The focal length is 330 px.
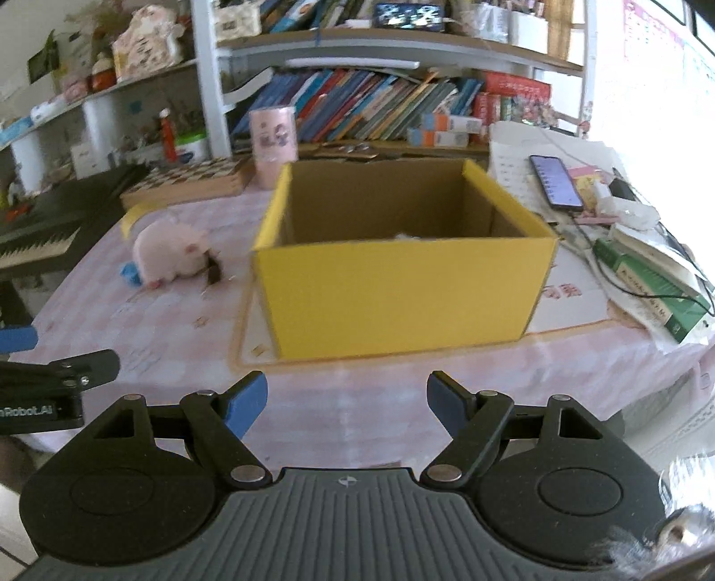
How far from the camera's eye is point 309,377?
0.284 m

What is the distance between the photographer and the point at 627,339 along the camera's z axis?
0.288 metres

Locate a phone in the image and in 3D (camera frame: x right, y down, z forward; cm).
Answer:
(557,181), at (40.4, -22.0, 51.7)

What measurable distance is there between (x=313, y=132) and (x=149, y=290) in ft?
1.892

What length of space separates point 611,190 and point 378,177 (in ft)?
1.612

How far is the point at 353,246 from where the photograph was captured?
223 mm

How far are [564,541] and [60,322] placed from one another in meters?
0.533

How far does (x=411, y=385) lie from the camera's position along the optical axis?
0.279m

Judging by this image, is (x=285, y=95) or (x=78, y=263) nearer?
(x=78, y=263)

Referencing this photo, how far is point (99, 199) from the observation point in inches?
23.59

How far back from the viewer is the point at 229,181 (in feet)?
1.967

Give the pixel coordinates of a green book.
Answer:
(653, 291)

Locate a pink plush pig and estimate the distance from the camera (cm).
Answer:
(172, 250), 37.2 cm

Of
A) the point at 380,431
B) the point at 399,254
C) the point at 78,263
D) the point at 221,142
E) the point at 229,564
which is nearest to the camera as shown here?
the point at 229,564

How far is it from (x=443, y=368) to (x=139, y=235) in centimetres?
39.5

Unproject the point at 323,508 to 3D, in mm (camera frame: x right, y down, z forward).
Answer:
(-4, 35, 48)

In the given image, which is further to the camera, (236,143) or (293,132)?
(236,143)

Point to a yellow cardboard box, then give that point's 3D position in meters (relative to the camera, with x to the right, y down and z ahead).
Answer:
[402, 295], at (0.044, -0.001, 0.253)

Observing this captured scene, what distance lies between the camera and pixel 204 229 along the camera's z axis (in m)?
0.514

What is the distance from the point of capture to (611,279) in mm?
365

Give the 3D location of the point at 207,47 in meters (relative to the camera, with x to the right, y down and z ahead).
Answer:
(-0.298, -0.542, 0.529)
